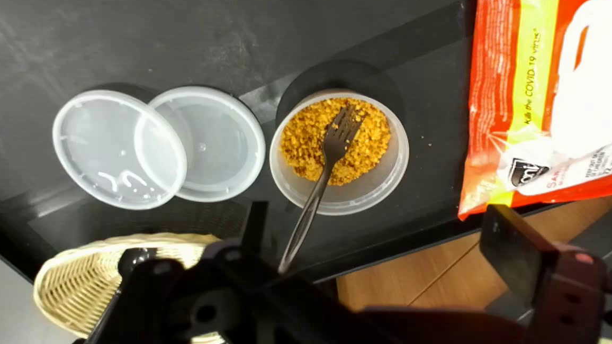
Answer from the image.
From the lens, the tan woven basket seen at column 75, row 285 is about 42.4 centimetres away.
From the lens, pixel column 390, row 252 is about 42.5 centimetres away.
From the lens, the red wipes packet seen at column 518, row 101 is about 30.8 centimetres away.
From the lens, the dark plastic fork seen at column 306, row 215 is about 35.5 centimetres away.
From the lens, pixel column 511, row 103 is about 31.2 centimetres away.
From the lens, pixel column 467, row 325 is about 8.9 centimetres away.
